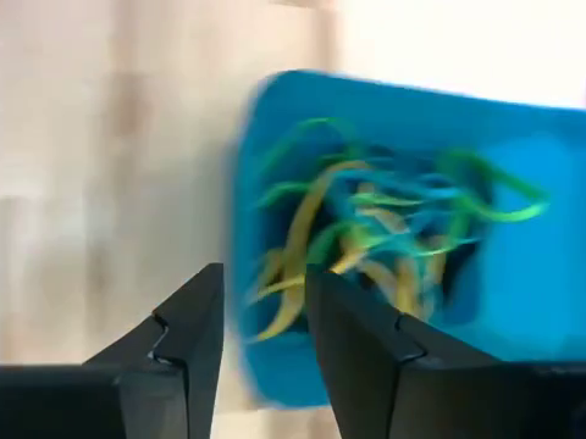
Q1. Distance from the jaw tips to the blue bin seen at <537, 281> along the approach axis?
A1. about 3.8 in

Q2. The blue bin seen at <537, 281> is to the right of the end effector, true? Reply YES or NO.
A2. YES

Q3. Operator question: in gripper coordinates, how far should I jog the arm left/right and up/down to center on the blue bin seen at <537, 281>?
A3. right 6.2 in, down 2.1 in

